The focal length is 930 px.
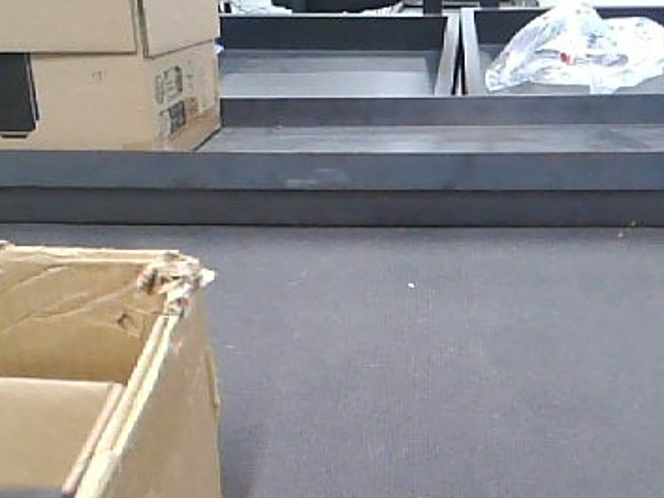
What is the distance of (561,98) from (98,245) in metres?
0.592

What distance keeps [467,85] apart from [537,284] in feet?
2.181

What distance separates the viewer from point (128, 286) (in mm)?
432

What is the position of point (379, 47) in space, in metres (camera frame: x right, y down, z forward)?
(0.088, -0.372, 1.736)

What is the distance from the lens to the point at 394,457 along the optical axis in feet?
1.937

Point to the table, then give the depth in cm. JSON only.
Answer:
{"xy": [567, 436], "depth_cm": 59.9}

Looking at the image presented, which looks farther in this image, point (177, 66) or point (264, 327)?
point (177, 66)

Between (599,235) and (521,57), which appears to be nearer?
(599,235)

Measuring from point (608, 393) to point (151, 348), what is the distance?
15.21 inches

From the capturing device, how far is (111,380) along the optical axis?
44.9 cm

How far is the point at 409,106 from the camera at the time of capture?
1151 mm

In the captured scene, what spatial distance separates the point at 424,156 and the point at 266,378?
286 mm

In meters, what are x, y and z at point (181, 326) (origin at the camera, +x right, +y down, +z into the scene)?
(-0.064, 0.033, 0.396)

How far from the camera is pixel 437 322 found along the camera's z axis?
737 millimetres

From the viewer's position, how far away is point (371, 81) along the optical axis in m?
1.539

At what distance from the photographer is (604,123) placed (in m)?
1.148

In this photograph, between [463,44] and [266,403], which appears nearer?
[266,403]

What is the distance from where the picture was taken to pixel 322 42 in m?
1.748
